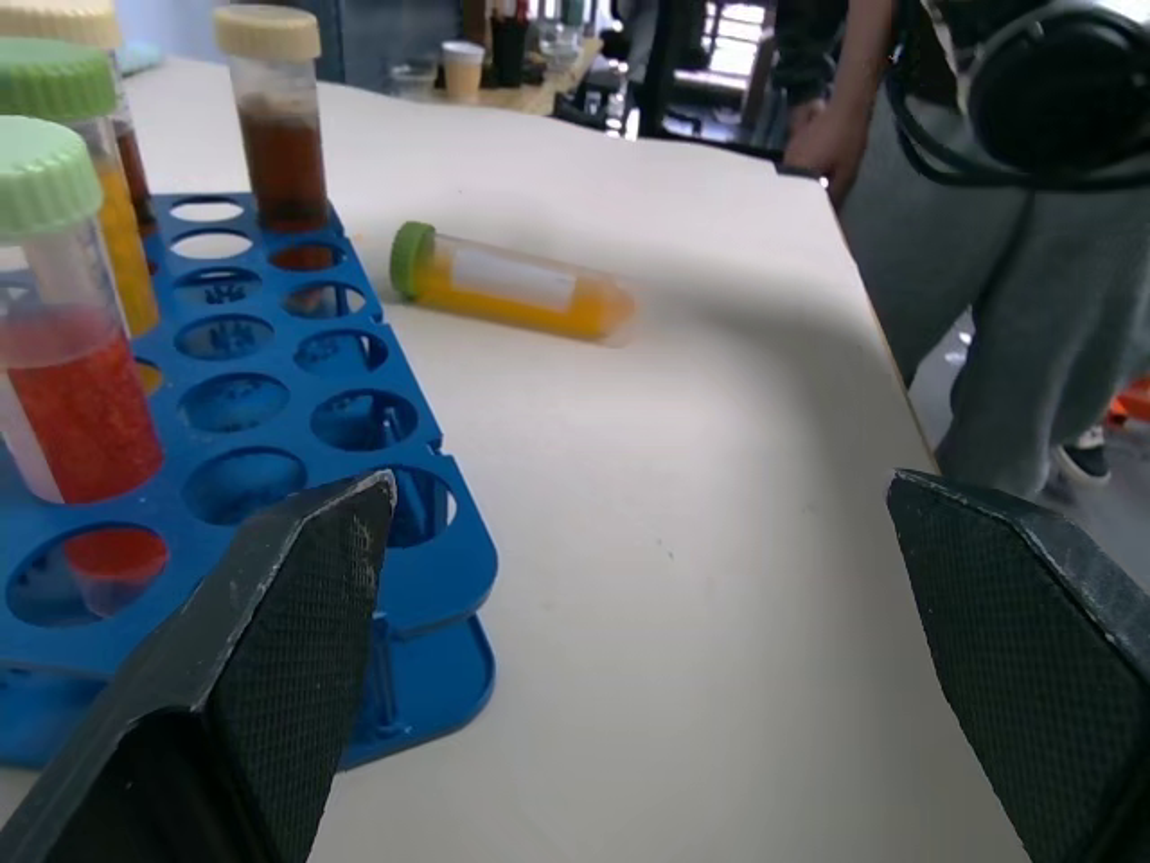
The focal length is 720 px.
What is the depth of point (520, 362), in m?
0.309
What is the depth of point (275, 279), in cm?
24.8
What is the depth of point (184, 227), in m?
0.273
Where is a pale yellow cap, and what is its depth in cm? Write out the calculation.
Position in the image: (248, 31)
Edges: (216, 33), (318, 33)
Size in pixels = 318 - 216 = 102 px
Physical size ≈ 3.3 cm
Depth = focal length · physical size / size in pixels = 720 · 3.3 / 102 = 23.3 cm
